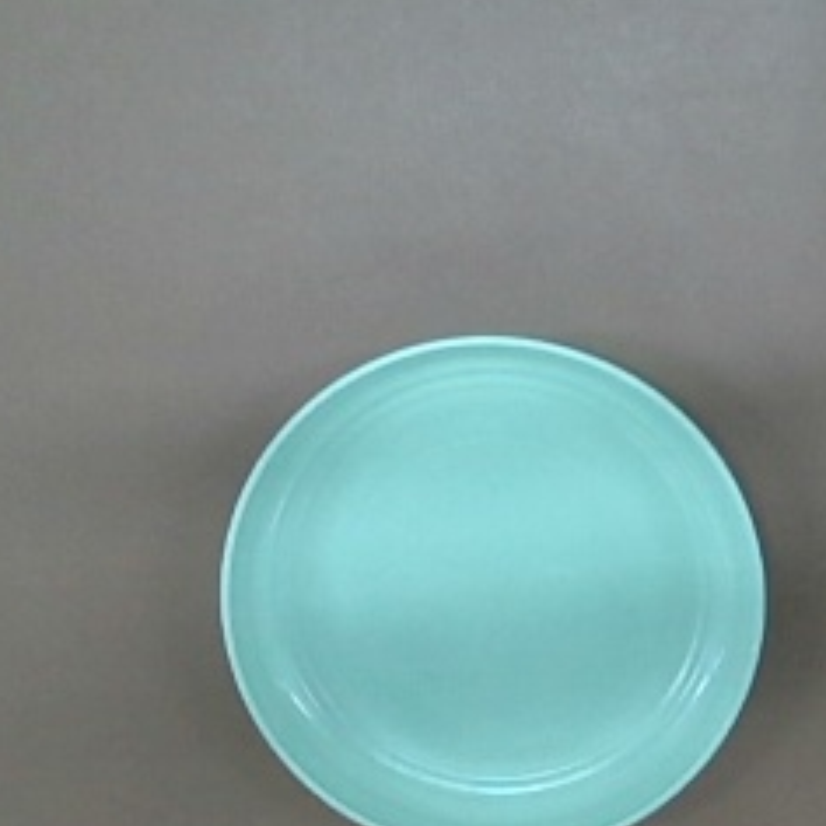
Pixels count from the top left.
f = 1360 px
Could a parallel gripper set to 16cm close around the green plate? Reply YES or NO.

NO.

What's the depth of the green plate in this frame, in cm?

In this image, the depth of the green plate is roughly 51.1cm.

